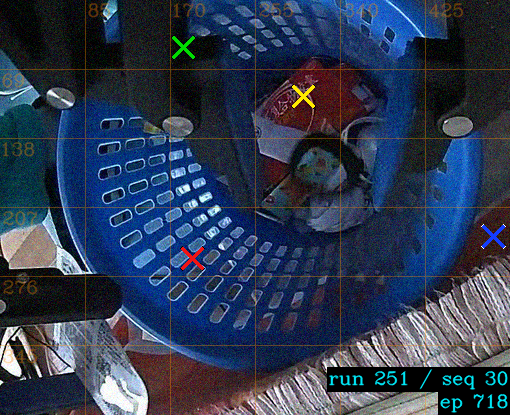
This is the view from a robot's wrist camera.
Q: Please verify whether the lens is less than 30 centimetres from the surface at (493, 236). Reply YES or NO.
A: YES
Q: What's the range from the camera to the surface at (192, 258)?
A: 33.0 centimetres
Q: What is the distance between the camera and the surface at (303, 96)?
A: 40.6 centimetres
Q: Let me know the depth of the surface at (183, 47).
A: 7.4 centimetres
